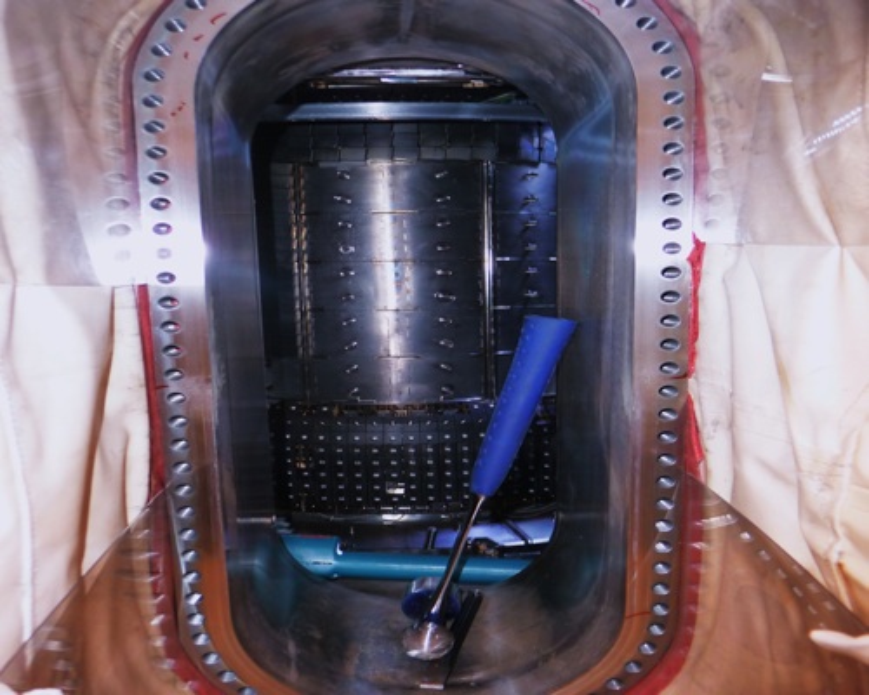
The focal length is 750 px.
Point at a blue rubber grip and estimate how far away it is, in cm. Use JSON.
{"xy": [520, 398], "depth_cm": 89.2}
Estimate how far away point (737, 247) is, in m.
0.743
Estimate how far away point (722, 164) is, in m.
0.743
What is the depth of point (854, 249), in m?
0.693
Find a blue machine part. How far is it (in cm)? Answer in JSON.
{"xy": [391, 562], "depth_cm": 125.3}
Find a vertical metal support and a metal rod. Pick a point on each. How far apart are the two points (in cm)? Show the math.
Vertical metal support: at (489, 280), depth ≈ 154.9 cm
Metal rod: at (452, 562), depth ≈ 92.0 cm
Offset across the image ≈ 41.3 cm
Depth offset = 154.9 - 92.0 = 62.9 cm
Distance = √(offset across the image² + depth offset²) = √(41.3² + 62.9²) = 75.2 cm
